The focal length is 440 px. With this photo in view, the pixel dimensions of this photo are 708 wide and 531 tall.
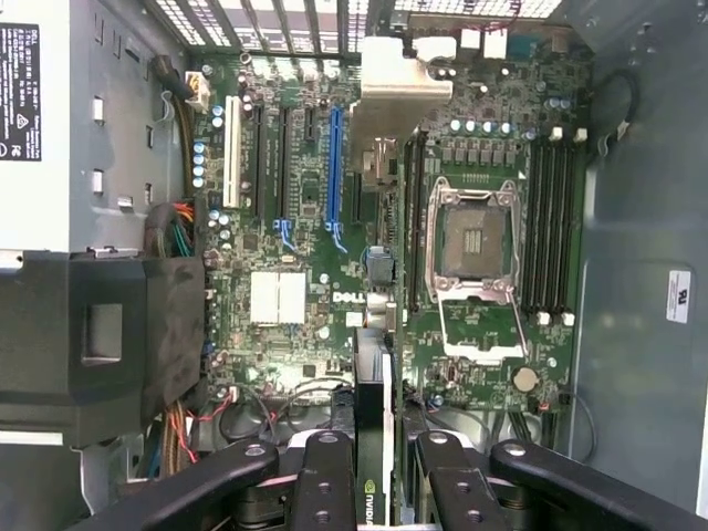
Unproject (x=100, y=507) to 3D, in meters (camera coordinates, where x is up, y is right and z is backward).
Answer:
(-0.132, -0.142, -0.241)

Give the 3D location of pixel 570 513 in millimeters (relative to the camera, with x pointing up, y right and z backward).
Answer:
(-48, 43, -86)

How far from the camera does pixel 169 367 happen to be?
0.281 meters

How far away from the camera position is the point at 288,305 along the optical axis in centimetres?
35.3

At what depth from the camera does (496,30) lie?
0.321 meters

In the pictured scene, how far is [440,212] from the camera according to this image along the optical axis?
356 millimetres

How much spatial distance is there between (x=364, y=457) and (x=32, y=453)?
21.3cm

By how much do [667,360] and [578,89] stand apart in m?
0.224

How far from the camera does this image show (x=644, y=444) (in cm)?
27.0

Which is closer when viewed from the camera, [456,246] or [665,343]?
[665,343]

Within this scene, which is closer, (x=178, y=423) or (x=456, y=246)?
(x=178, y=423)

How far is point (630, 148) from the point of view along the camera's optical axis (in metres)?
0.305

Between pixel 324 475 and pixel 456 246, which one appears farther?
pixel 456 246

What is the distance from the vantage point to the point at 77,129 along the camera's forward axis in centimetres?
21.6

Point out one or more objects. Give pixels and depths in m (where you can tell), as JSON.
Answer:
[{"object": "empty processor socket", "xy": [476, 249], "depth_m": 0.357}, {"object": "silver bracket", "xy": [389, 83]}, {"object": "black shroud", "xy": [101, 333], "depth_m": 0.229}]

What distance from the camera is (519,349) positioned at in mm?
319

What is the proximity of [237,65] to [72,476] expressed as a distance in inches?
12.03

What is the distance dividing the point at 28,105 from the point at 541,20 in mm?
331
